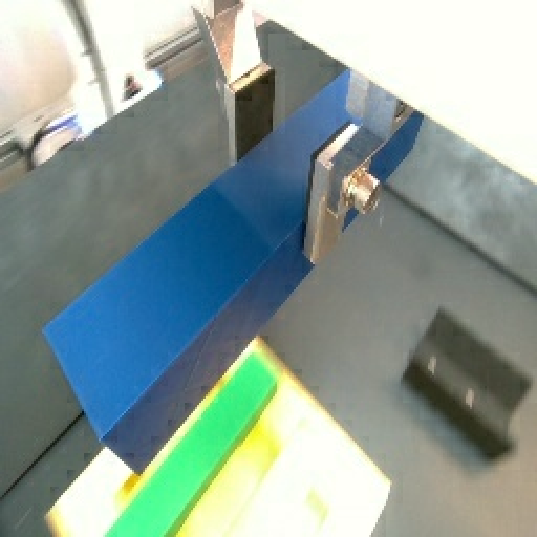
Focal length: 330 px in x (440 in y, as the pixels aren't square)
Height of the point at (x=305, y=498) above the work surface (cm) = 5.2
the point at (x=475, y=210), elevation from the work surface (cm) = 3.4
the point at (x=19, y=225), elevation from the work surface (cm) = 13.7
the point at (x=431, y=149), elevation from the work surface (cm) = 5.9
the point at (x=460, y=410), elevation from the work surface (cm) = 3.4
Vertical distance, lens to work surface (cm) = 40.0
